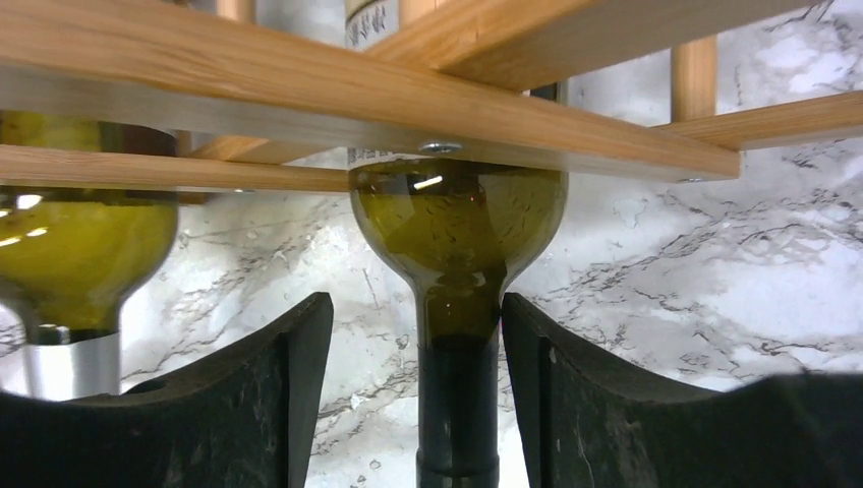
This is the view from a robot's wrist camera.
Which side is the marble at (699, 275) on compared to the bottle at (84, 236) in the image, right or left?
Answer:
right
Getting the wooden wine rack at (133, 61) to the marble at (699, 275) means moving it which way on screen, right or left?
Answer:
right
From the camera's point of view, does the wooden wine rack at (133, 61) need to move closer or farther to get to the bottle at (84, 236)?
Answer:
farther
After the gripper moves 1 inch in its pointing direction, are the fingertips beyond the point level with the marble at (699, 275)?
Answer:
no
Judging by the image, which way, down or up, should the bottle at (84, 236) go to reach the wooden wine rack at (133, 61)?
Answer:
up
When the marble at (699, 275) is moved to the wooden wine rack at (133, 61), is the motion up or down in the image?
Answer:
up
